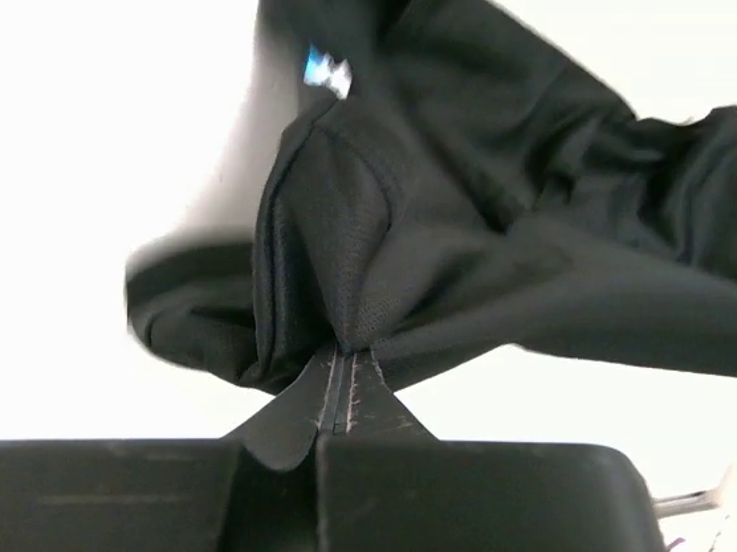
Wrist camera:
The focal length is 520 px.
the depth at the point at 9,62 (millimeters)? The point at 9,62 sits about 215mm away.
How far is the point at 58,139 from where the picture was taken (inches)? It's about 9.1in away.
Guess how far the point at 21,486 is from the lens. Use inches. 1.3in.
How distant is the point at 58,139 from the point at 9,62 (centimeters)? I get 3.3cm.
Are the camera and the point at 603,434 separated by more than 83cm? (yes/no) no
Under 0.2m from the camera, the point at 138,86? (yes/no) no
